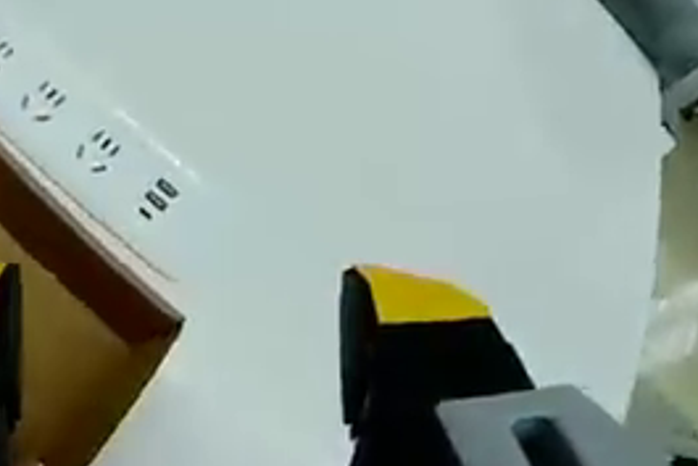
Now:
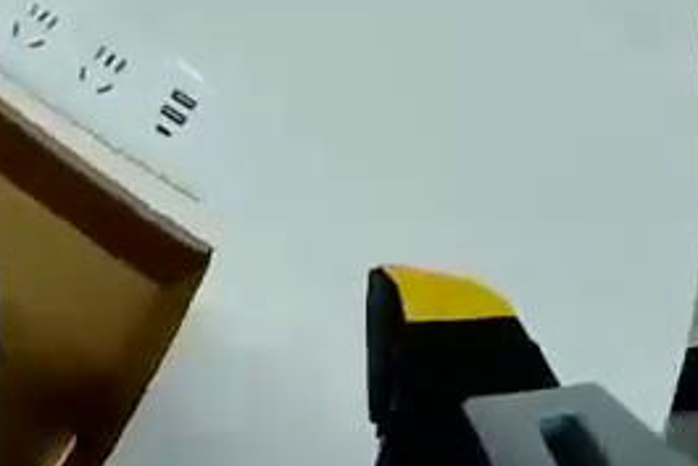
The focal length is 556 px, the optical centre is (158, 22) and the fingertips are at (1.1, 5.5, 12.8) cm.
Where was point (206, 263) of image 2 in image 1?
[176, 331]
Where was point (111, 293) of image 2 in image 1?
[85, 344]
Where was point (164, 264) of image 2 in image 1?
[137, 327]
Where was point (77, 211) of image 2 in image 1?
[64, 265]
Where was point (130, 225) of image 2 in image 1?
[111, 284]
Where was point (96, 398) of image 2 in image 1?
[60, 439]
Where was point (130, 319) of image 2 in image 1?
[97, 372]
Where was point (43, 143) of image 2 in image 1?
[42, 198]
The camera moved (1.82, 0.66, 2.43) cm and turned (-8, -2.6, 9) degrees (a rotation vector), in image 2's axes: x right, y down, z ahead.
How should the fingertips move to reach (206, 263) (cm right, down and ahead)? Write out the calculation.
Same point in image 1: (176, 331)
Lens distortion: too large to triangulate
Depth ~ 16.3 cm
Right of the camera ~ 1.5 cm
Down from the camera ~ 7.6 cm
Offset = (right, down, depth) - fingertips = (1.5, 7.6, 16.3) - (1.1, 5.5, 12.8) = (0.4, 2.1, 3.5) cm
Between the fingers? no
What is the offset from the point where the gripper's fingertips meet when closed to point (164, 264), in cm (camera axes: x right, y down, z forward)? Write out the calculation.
Same point in image 1: (137, 327)
Lens distortion: too large to triangulate
Depth ~ 17.3 cm
Right of the camera ~ 0.2 cm
Down from the camera ~ 8.1 cm
Offset = (right, down, depth) - fingertips = (0.2, 8.1, 17.3) - (1.1, 5.5, 12.8) = (-0.9, 2.6, 4.5) cm
Between the fingers? no
